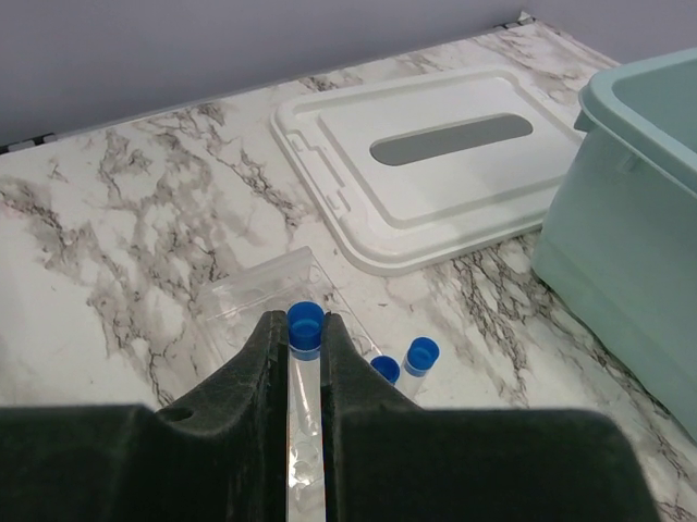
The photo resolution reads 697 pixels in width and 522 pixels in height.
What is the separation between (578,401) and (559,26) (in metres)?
0.578

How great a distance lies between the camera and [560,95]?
534 mm

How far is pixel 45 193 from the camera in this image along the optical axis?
353 mm

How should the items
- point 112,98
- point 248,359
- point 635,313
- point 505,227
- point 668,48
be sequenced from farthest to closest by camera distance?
point 668,48 → point 112,98 → point 505,227 → point 635,313 → point 248,359

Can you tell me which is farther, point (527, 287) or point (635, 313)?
point (527, 287)

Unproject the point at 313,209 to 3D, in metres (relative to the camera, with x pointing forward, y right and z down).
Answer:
(0.376, -0.029, -0.041)

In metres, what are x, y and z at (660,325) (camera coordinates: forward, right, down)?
(0.274, 0.176, 0.037)

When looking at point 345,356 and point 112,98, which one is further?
point 112,98

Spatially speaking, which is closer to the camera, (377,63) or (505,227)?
(505,227)

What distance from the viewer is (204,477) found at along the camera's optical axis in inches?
1.94

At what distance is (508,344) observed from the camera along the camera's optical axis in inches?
12.56

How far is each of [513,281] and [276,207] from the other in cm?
18.8

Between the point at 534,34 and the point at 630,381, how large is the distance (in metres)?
0.494

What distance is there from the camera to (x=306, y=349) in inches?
5.20

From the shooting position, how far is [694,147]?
1.288 feet

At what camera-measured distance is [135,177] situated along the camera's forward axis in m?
0.375

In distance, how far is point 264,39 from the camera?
0.498 meters

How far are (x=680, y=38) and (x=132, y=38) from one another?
0.596m

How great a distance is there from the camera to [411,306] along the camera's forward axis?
32.8cm

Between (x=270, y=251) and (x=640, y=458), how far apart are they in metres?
0.266

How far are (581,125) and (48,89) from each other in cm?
43.1

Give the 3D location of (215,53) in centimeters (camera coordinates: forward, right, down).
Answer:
(47.7, -13.7, -21.3)

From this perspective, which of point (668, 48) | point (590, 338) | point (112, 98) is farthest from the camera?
point (668, 48)
